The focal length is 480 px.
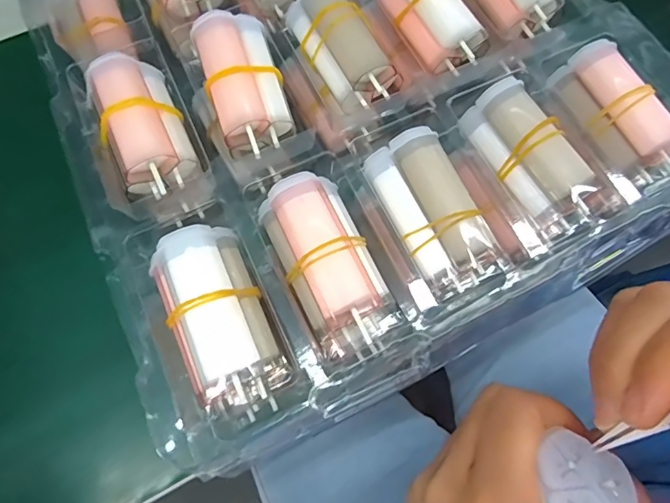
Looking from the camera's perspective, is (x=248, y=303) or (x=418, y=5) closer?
(x=248, y=303)

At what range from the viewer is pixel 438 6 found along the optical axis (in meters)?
0.230

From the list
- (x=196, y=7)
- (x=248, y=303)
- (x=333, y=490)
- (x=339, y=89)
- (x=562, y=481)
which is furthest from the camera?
(x=333, y=490)

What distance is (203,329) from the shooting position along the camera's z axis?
188 mm

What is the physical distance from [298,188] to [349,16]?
9.2 cm

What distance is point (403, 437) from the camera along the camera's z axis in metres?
0.393

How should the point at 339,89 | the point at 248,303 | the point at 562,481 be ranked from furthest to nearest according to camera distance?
the point at 339,89
the point at 248,303
the point at 562,481

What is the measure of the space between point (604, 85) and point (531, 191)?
6.5cm

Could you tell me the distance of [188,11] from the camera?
25.6 centimetres

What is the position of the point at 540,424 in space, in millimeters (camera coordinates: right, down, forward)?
(74, 61, 178)

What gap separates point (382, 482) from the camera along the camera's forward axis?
13.69 inches

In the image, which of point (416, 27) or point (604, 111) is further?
point (416, 27)

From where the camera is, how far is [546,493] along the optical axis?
0.168 m

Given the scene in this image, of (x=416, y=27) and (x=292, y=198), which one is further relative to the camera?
(x=416, y=27)

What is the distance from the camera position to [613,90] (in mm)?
214

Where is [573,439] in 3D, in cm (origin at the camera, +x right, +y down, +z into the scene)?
(8.5, 6.6, 17.6)

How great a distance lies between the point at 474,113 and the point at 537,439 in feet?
0.454

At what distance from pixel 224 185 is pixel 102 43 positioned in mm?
112

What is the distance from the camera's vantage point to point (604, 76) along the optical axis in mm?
216

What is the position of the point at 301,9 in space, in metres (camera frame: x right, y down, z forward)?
(-0.017, -0.125, 0.237)

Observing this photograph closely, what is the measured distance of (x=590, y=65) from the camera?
217 millimetres

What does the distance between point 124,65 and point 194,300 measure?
120 mm

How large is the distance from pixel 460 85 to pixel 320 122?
0.083 metres
